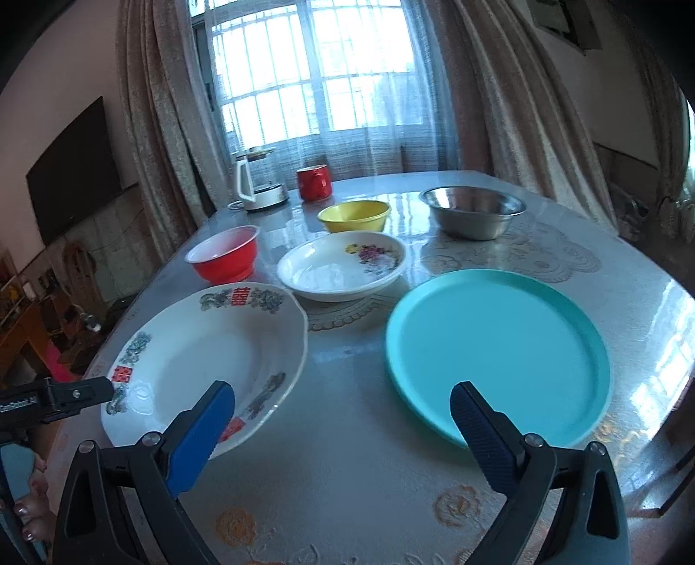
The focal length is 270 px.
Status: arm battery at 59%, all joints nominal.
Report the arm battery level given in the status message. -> The arm battery is at 59%.
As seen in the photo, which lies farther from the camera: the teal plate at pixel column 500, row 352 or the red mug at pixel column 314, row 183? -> the red mug
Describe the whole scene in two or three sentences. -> A gripper reaches over a shiny, patterned table set with plates and bowls in white, teal, red, yellow and metal. A red mug and a kettle with a white handle stand toward the back. Behind the table is a bright barred window with sheer and heavy curtains.
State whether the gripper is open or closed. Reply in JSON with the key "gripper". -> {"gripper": "open"}
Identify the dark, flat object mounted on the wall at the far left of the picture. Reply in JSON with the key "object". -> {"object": "flat-screen television"}
